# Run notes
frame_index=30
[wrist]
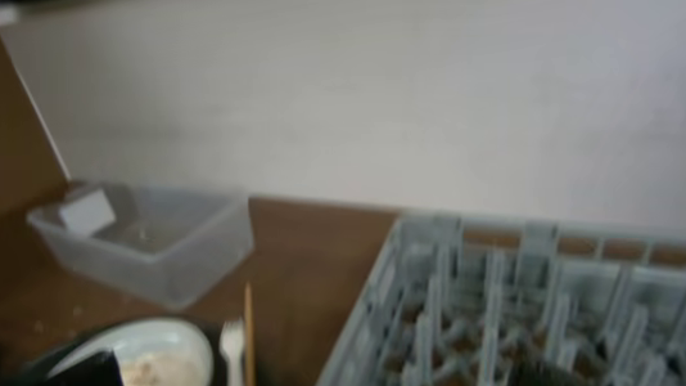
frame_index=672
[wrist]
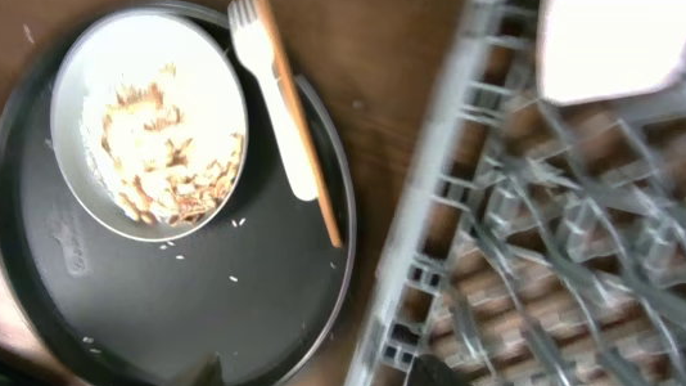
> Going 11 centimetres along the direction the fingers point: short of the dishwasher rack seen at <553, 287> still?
Yes.
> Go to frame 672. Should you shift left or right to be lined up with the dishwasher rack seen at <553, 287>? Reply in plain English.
Horizontally, the dishwasher rack seen at <553, 287> is offset from the gripper to the right.
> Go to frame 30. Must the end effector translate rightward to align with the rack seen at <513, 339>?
Yes.
